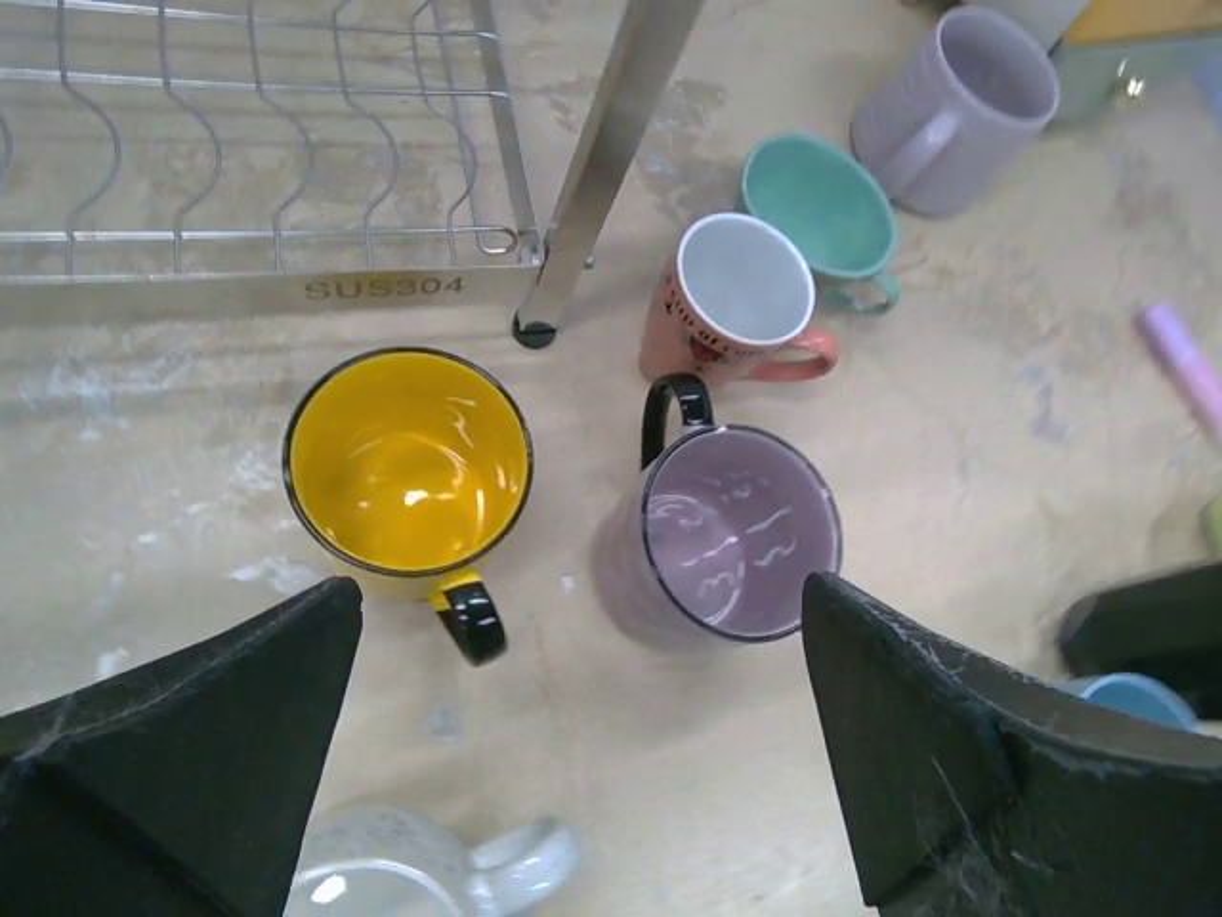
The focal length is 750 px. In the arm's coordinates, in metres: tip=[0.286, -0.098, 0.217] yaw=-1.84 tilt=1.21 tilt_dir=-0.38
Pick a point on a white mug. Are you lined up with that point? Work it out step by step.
White mug: pixel (371, 860)
Going straight down, the gripper lands at: (490, 660)
Error right in the image: about -0.035 m
Error up in the image: about -0.062 m
Image right, in the arm's axes = (cos(yaw), sin(yaw)) = (cos(-1.84), sin(-1.84)) = (-0.266, -0.964)
Image up, in the arm's axes = (-sin(yaw), cos(yaw)) = (0.964, -0.266)
Move = error right * image right + error up * image up = -0.035 * (-0.266, -0.964) + (-0.062) * (0.964, -0.266) = (-0.050, 0.050) m
Target = tip + move = (0.286, -0.098) + (-0.050, 0.050) = (0.236, -0.048) m
Distance to move = sqrt((-0.050)^2 + 0.050^2) = 0.071 m
Lined up (within 0.02 m)? 0.071 >= 0.02, so no
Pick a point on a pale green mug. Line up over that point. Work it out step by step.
Pale green mug: pixel (804, 186)
Going straight down, the gripper lands at: (490, 660)
Error right in the image: about 0.171 m
Error up in the image: about 0.280 m
Image right, in the arm's axes = (cos(yaw), sin(yaw)) = (cos(-1.84), sin(-1.84)) = (-0.266, -0.964)
Image up, in the arm's axes = (-sin(yaw), cos(yaw)) = (0.964, -0.266)
Move = error right * image right + error up * image up = 0.171 * (-0.266, -0.964) + 0.280 * (0.964, -0.266) = (0.224, -0.239) m
Target = tip + move = (0.286, -0.098) + (0.224, -0.239) = (0.510, -0.337) m
Distance to move = sqrt(0.224^2 + (-0.239)^2) = 0.328 m
Lined up before moving (within 0.02 m)? 0.328 >= 0.02, so no
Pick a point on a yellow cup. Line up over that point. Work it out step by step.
Yellow cup: pixel (409, 459)
Going straight down, the gripper lands at: (490, 660)
Error right in the image: about -0.036 m
Error up in the image: about 0.086 m
Image right, in the arm's axes = (cos(yaw), sin(yaw)) = (cos(-1.84), sin(-1.84)) = (-0.266, -0.964)
Image up, in the arm's axes = (-sin(yaw), cos(yaw)) = (0.964, -0.266)
Move = error right * image right + error up * image up = -0.036 * (-0.266, -0.964) + 0.086 * (0.964, -0.266) = (0.092, 0.012) m
Target = tip + move = (0.286, -0.098) + (0.092, 0.012) = (0.378, -0.086) m
Distance to move = sqrt(0.092^2 + 0.012^2) = 0.093 m
Lined up before moving (within 0.02 m)? 0.093 >= 0.02, so no
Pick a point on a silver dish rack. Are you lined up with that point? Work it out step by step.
Silver dish rack: pixel (316, 151)
Going straight down, the gripper lands at: (490, 660)
Error right in the image: about -0.101 m
Error up in the image: about 0.266 m
Image right, in the arm's axes = (cos(yaw), sin(yaw)) = (cos(-1.84), sin(-1.84)) = (-0.266, -0.964)
Image up, in the arm's axes = (-sin(yaw), cos(yaw)) = (0.964, -0.266)
Move = error right * image right + error up * image up = -0.101 * (-0.266, -0.964) + 0.266 * (0.964, -0.266) = (0.283, 0.027) m
Target = tip + move = (0.286, -0.098) + (0.283, 0.027) = (0.569, -0.071) m
Distance to move = sqrt(0.283^2 + 0.027^2) = 0.284 m
Lined up (within 0.02 m)? 0.284 >= 0.02, so no
